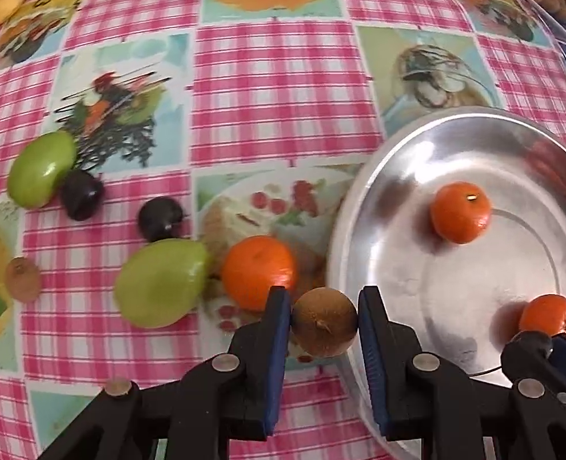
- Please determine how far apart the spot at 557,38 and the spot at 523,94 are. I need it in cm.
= 16.1
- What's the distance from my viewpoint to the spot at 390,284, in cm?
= 19.0
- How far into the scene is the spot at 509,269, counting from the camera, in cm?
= 19.5
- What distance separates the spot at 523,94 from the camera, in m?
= 0.239
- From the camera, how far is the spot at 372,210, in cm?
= 18.4
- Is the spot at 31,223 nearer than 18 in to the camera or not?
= Yes
